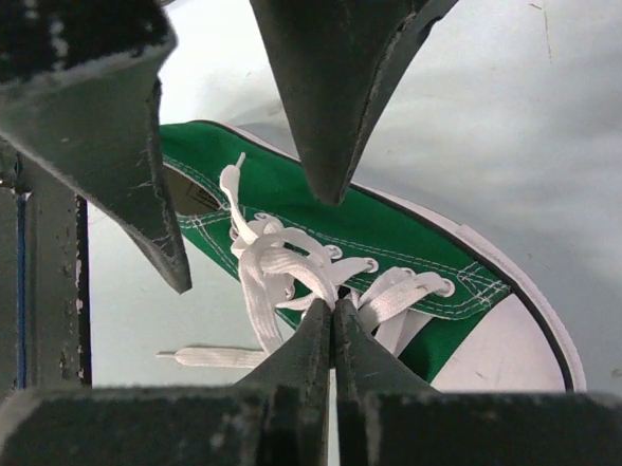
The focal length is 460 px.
Estimate the distance between the camera and the shoe.
(A) 7.4 inches
(B) 10.4 inches
(A) 7.4 inches
Determine whether the shoe is positioned to the right of the gripper in the frame.
(A) Yes
(B) No
(A) Yes
